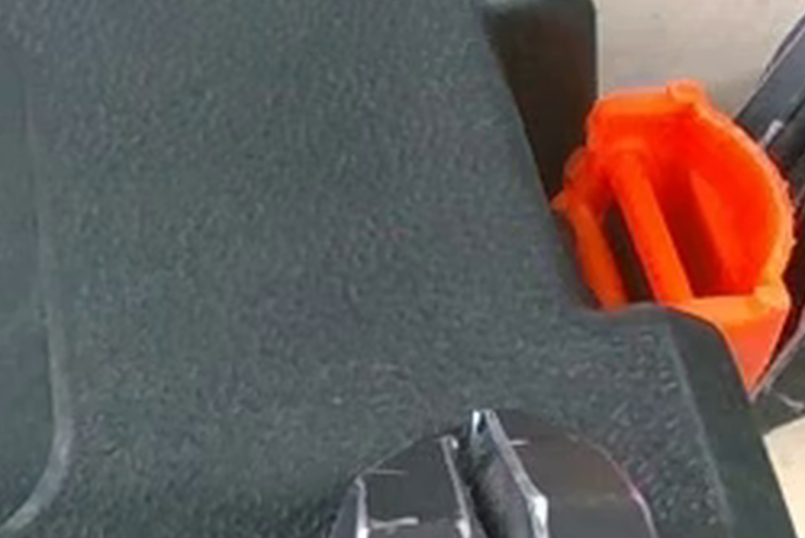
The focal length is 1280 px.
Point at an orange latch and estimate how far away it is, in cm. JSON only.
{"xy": [674, 207], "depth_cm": 12.7}
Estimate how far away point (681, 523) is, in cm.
9.8
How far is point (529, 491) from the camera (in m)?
0.077
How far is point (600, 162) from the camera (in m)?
0.128
